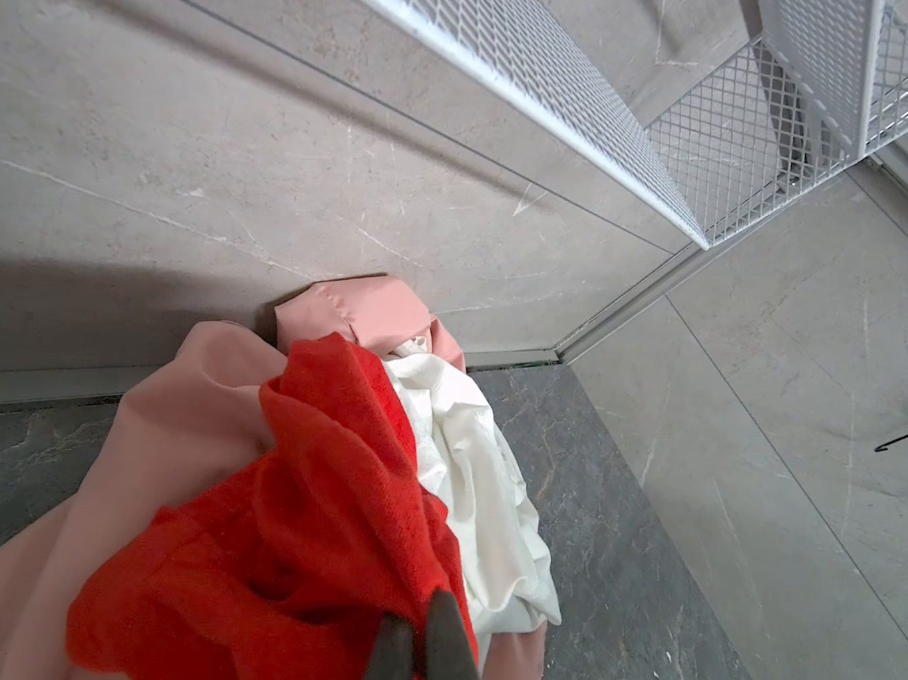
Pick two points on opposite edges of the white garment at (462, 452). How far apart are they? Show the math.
Actual span ≈ 20.4 cm
Edges: (428, 352), (524, 631)
Apparent span = sqrt((524 - 428)^2 + (631 - 352)^2) = 295 px
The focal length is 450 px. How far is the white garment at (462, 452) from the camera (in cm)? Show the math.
Distance from the camera = focal length * actual span / apparent span = 450 * 20.4 / 295 = 31.1 cm
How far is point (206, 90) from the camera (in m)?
0.198
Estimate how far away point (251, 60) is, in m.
0.195
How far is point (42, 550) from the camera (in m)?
0.208
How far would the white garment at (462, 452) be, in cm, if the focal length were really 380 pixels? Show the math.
Distance from the camera = focal length * actual span / apparent span = 380 * 20.4 / 295 = 26.3 cm
